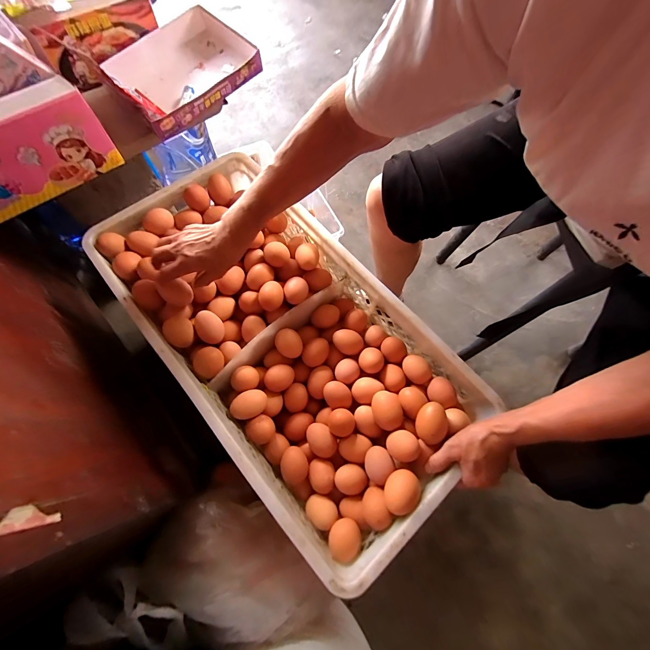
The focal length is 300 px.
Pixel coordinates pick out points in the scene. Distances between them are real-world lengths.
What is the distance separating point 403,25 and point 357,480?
1.606 feet

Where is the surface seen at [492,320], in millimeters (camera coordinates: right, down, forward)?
(459, -11, 821)

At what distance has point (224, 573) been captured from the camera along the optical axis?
407mm

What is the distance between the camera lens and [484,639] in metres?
0.598

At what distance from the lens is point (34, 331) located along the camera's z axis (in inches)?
16.00

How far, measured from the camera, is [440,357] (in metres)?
0.464

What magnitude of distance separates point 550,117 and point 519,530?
0.789 meters

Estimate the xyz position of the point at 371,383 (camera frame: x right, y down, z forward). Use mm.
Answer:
(76, 95, 489)

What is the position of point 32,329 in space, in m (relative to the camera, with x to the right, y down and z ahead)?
(-0.398, 0.006, 0.408)

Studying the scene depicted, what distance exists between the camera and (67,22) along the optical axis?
44.9 cm

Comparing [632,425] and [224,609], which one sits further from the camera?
[224,609]

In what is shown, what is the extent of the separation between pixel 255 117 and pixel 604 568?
1.587 m

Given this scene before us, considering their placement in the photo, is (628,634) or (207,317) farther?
(628,634)

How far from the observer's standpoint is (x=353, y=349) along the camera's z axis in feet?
1.683

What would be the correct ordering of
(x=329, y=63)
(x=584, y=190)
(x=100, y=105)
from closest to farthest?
(x=584, y=190), (x=100, y=105), (x=329, y=63)

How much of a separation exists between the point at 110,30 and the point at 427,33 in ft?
1.880

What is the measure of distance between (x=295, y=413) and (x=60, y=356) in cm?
35.4

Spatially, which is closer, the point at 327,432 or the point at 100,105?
the point at 327,432

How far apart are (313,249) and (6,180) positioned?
1.393ft

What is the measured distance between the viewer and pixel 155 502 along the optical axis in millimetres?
373

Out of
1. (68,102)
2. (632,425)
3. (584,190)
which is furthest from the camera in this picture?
(68,102)

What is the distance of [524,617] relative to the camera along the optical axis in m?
0.602

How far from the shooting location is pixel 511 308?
0.834 meters
